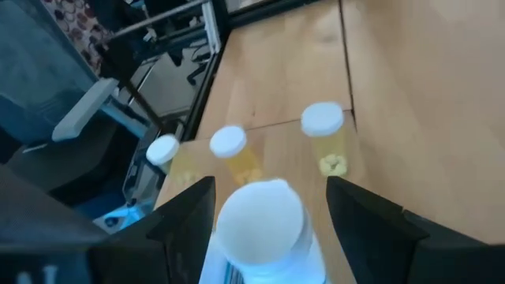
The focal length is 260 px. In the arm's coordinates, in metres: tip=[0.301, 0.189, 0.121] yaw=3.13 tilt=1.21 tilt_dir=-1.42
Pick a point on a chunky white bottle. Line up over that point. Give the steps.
Chunky white bottle: pixel (260, 217)
Going straight down, the gripper lands at: (280, 189)
Error right in the image: about -0.010 m
Error up in the image: about -0.011 m
Image right, in the arm's axes = (cos(yaw), sin(yaw)) = (cos(3.13), sin(3.13)) = (-1.000, 0.012)
Image up, in the arm's axes = (-sin(yaw), cos(yaw)) = (-0.012, -1.000)
Move = error right * image right + error up * image up = -0.010 * (-1.000, 0.012) + (-0.011) * (-0.012, -1.000) = (0.010, 0.011) m
Target = tip + move = (0.301, 0.189) + (0.010, 0.011) = (0.311, 0.200) m
Distance to move = sqrt(0.010^2 + 0.011^2) = 0.015 m
Lined up before moving (within 0.02 m)? 0.015 < 0.02, so yes
